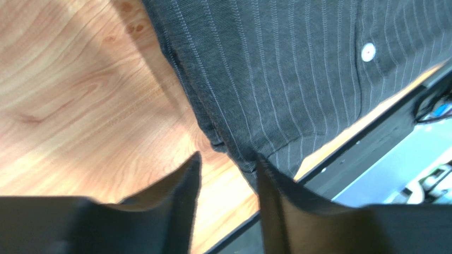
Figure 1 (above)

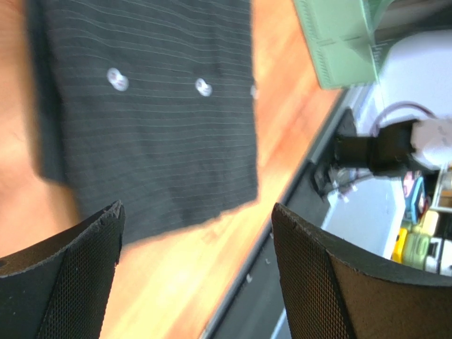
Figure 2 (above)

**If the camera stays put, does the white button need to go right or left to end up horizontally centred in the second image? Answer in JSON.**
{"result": "right"}

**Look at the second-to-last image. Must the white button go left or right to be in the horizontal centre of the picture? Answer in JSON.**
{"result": "left"}

